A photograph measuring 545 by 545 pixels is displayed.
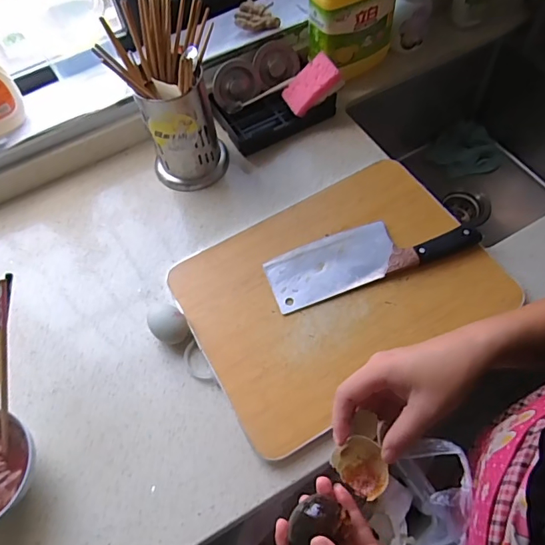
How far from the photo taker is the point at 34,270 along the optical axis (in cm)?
69.5

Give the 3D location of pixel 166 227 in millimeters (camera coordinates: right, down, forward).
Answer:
(-163, -69, 716)

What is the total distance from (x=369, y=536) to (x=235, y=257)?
1.284 feet

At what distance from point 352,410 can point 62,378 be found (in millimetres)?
410

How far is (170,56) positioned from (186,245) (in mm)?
265

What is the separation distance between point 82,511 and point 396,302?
450 mm

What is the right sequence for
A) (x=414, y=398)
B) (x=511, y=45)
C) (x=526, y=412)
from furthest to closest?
1. (x=511, y=45)
2. (x=526, y=412)
3. (x=414, y=398)

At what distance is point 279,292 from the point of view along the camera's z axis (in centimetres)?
63.0

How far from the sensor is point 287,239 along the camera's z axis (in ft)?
2.20

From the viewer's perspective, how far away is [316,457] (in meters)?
0.53

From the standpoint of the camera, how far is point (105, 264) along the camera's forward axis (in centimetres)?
68.8

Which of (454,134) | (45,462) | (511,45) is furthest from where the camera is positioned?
(454,134)

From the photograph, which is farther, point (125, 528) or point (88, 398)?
point (88, 398)

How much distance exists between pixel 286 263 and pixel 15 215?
44.7 centimetres

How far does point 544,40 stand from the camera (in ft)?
3.06

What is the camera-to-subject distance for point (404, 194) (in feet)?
2.28

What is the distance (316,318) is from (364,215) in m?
0.18

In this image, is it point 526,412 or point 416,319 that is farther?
point 416,319

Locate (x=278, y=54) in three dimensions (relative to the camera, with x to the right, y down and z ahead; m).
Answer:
(0.011, -0.373, 0.802)

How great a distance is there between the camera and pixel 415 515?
62.8 cm

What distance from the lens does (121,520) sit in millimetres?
527

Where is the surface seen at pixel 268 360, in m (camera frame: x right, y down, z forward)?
(-0.005, 0.110, 0.586)

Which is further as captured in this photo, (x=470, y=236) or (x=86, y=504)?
(x=470, y=236)
